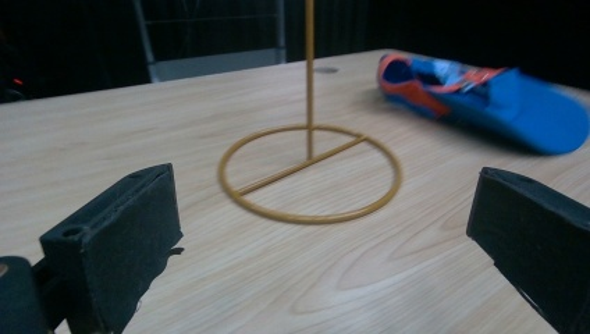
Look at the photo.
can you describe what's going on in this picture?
a gripper with two dark jaws is reaching over a light wood surface. between the jaws there's a gold-coloured wire stand with a round base and an upright rod, and a blue and orange cap lies further back. the background is dark.
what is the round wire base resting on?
it's resting on a light wooden table.
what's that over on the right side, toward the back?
it looks like a blue cap with some orange on it.
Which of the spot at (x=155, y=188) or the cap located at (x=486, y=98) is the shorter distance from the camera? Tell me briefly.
I'd say the spot at (x=155, y=188).
